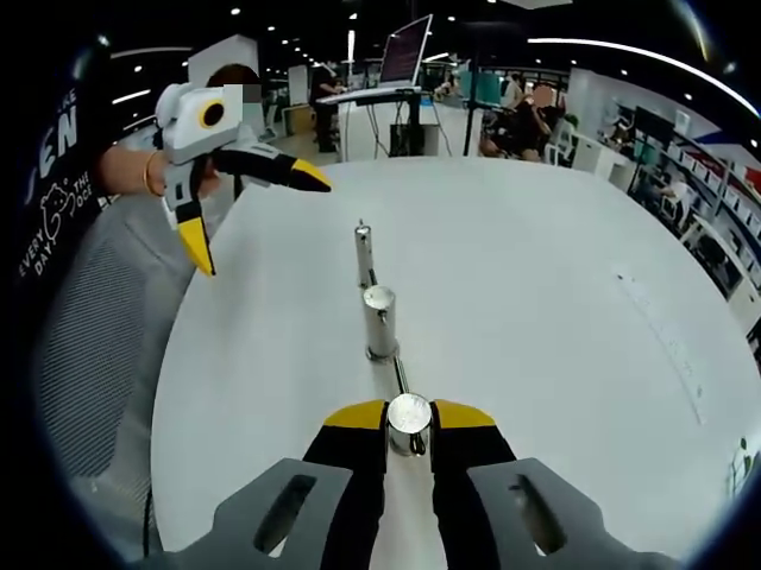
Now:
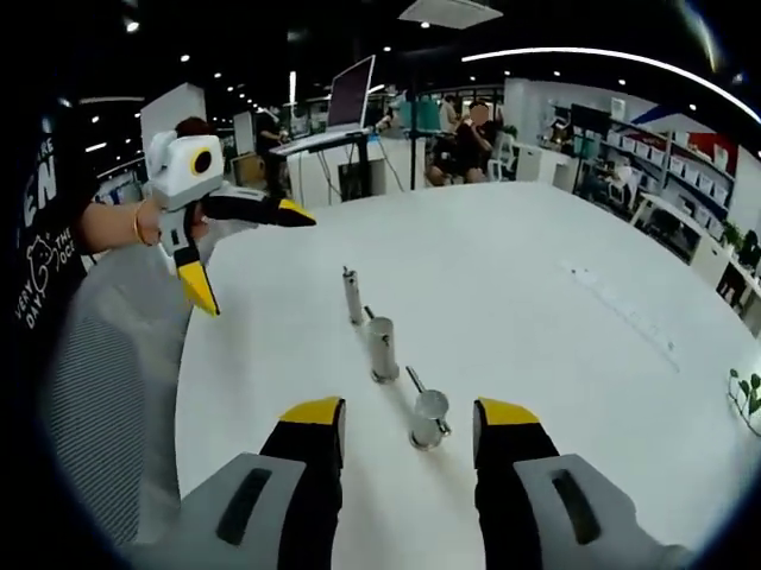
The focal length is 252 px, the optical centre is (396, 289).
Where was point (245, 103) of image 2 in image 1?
[301, 57]
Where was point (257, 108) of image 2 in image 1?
[313, 63]
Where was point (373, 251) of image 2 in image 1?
[406, 211]
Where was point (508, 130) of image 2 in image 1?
[569, 118]
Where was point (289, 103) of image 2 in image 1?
[347, 61]
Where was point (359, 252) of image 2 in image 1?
[390, 208]
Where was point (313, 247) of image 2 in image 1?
[342, 199]
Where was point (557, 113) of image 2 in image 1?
[620, 112]
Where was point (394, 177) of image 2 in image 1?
[445, 143]
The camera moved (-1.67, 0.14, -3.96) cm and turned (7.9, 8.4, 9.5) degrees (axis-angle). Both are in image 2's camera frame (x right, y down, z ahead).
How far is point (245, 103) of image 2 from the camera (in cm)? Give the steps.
Same point in image 1: (301, 57)
Lens distortion: too large to triangulate
Depth ≈ 321.6 cm
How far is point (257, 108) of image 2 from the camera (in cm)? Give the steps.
Same point in image 1: (313, 63)
Lens distortion: too large to triangulate
Depth ≈ 340.0 cm
